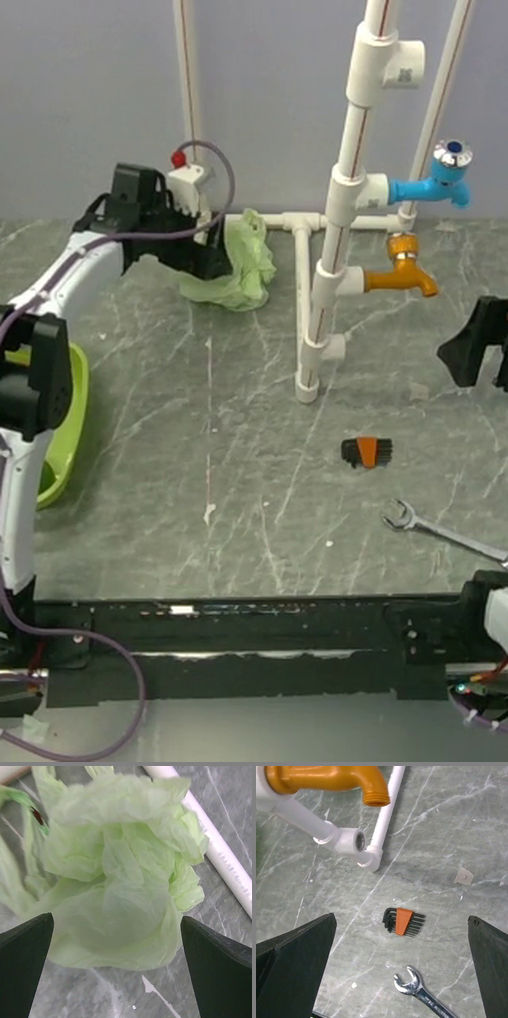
Operator: How far does the wrench at [418, 990] lie from the point of view of this shot? Answer in a sentence.
Robot: I'd say 15.8 inches.
Operator: How far to the side of the end effector does the wrench at [418, 990] lie? Tell me briefly.
Robot: Roughly 0.9 inches right.
